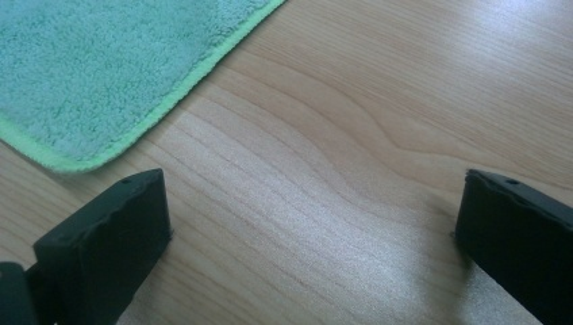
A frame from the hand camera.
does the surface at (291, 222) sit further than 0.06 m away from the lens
Yep

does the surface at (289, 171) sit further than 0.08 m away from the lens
Yep

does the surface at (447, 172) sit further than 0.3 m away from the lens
Nope

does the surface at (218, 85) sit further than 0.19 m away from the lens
Nope

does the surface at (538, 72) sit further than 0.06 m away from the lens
Yep

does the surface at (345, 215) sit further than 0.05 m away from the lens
Yep

